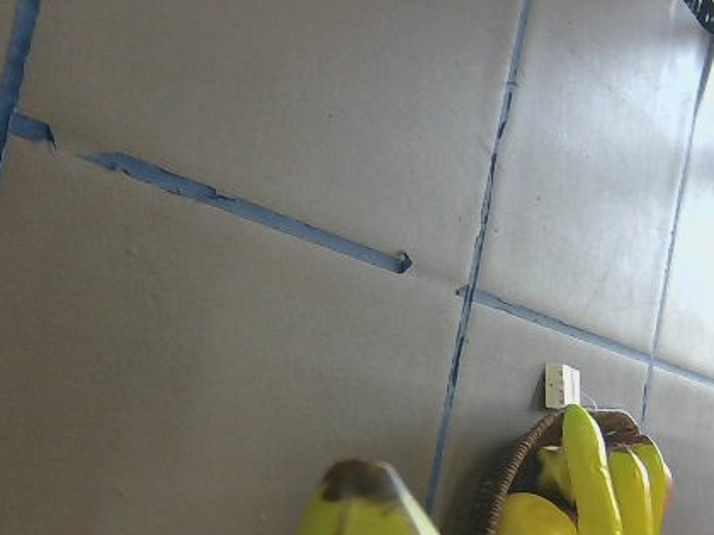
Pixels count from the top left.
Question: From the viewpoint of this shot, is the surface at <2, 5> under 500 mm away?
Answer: Yes

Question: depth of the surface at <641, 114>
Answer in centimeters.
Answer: Looks like 87 cm.

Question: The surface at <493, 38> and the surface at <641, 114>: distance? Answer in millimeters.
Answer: I get 302 mm.

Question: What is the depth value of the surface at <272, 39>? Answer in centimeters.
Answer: I'd estimate 46 cm.

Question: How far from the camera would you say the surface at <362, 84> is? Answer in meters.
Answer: Its depth is about 0.53 m.

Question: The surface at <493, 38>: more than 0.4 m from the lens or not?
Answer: Yes

